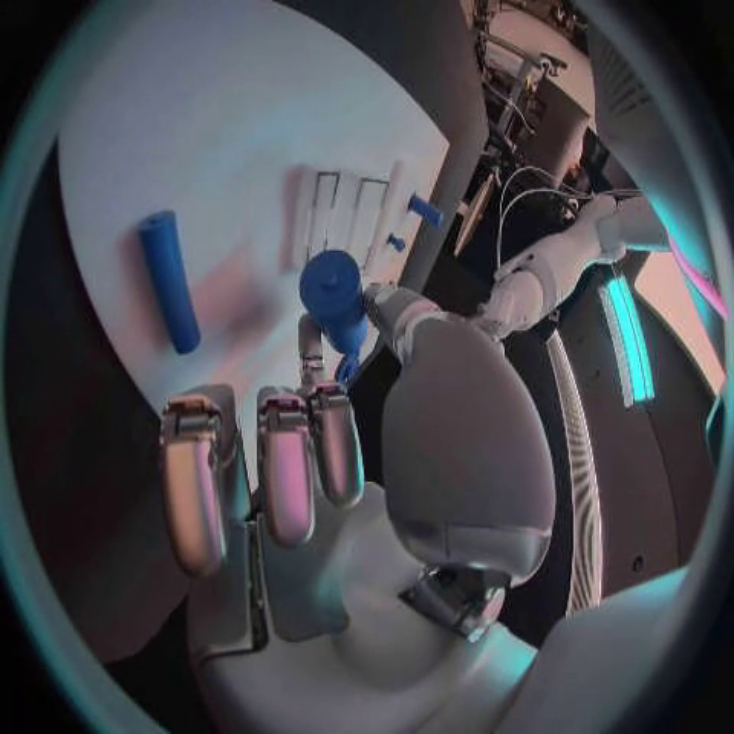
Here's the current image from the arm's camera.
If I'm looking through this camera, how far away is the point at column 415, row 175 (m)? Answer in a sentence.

Measured from the camera, the point at column 415, row 175 is 0.200 meters away.

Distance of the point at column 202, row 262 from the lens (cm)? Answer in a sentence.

Looking through the camera, the point at column 202, row 262 is about 7.5 centimeters away.

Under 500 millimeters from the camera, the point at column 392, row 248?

Yes

